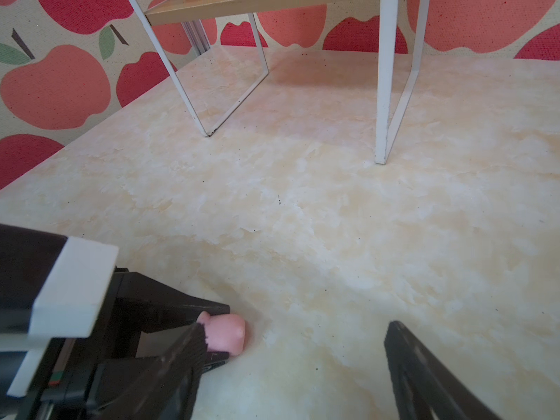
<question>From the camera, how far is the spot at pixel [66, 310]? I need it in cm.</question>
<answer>9.8 cm</answer>
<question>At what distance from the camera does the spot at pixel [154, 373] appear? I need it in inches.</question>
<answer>2.8 in</answer>
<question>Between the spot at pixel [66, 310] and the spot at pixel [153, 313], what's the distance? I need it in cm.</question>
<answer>10.0 cm</answer>
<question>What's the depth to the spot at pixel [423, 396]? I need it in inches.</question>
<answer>2.7 in</answer>
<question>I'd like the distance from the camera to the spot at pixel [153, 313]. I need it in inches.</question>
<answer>7.5 in</answer>
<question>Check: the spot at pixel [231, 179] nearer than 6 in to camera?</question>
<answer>Nope</answer>
